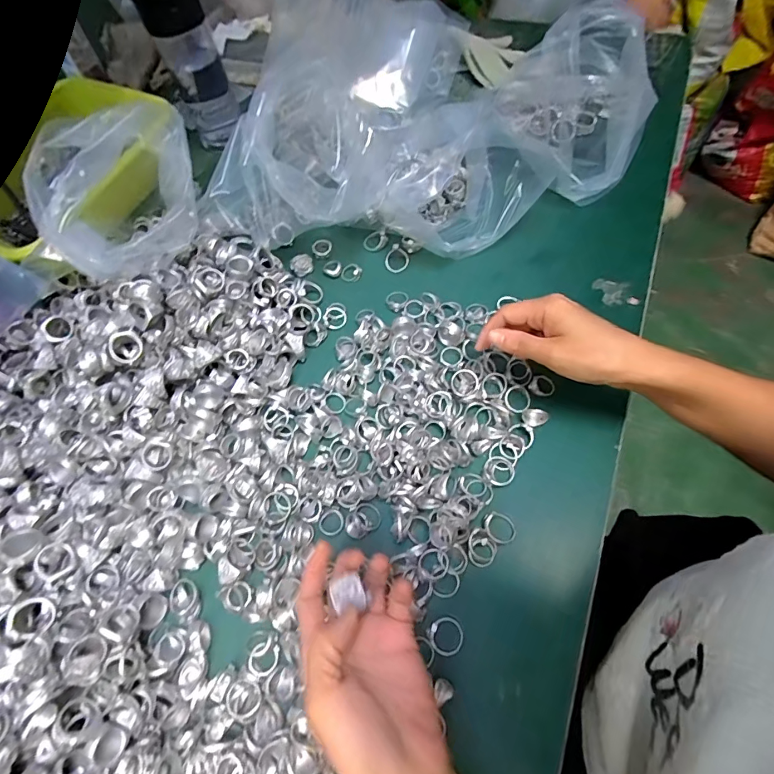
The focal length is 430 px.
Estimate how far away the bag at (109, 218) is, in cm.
41.5
